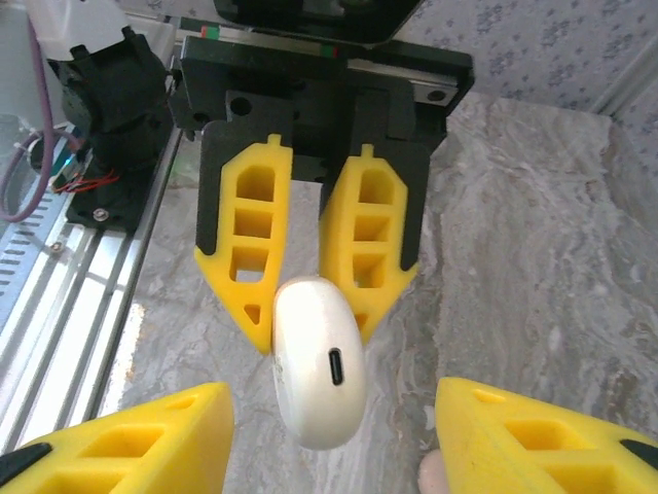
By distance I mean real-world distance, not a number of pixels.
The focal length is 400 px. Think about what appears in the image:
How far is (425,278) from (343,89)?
361 millimetres

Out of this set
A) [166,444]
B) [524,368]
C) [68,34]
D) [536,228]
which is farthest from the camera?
[536,228]

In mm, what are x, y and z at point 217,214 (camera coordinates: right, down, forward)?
(-32, -9, 113)

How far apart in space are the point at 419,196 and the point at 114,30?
34.2 cm

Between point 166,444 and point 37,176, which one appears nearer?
point 166,444

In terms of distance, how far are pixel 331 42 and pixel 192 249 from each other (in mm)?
340

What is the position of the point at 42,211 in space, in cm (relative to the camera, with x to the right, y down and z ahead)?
(-30.1, -3.8, 41.6)

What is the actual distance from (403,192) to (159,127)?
41.9 cm

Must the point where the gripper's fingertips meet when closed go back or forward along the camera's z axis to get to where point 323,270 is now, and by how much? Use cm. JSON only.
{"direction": "forward", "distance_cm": 4.3}

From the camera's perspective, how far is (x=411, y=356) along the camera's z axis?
40.4 cm

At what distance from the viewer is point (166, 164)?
477mm

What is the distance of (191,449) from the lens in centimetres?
6.9

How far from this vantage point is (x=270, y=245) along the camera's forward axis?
0.116 meters

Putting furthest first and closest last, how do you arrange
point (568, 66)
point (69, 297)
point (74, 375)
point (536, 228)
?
point (568, 66)
point (536, 228)
point (69, 297)
point (74, 375)

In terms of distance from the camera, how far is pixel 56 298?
1.217 feet

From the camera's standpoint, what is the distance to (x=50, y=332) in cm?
35.4

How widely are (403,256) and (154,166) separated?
423 millimetres

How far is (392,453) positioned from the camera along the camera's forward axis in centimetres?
35.2

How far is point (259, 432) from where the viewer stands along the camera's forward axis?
0.342 m

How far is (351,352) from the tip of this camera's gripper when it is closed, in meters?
0.012

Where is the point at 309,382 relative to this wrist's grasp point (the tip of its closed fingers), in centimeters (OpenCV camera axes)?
(-0.6, -0.3, 0.2)

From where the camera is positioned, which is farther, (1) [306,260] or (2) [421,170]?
(1) [306,260]

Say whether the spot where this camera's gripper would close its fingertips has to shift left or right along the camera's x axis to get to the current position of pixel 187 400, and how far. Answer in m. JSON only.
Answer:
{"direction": "left", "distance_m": 0.030}

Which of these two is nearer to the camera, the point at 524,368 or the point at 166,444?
the point at 166,444

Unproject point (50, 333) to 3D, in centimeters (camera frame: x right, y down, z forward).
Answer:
(-24.9, 7.7, 35.4)

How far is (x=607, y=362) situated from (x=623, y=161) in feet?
1.268

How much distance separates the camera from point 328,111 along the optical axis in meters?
0.133
